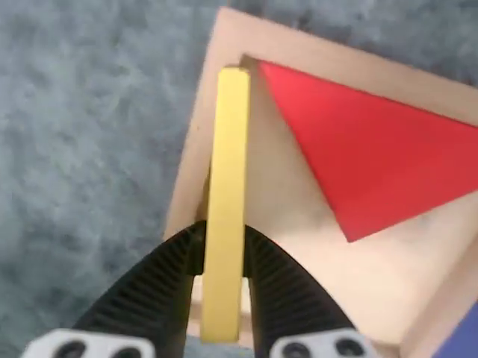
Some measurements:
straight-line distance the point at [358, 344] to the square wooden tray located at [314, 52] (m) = 0.073
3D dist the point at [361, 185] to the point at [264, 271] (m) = 0.042
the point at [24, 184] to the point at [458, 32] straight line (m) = 0.151
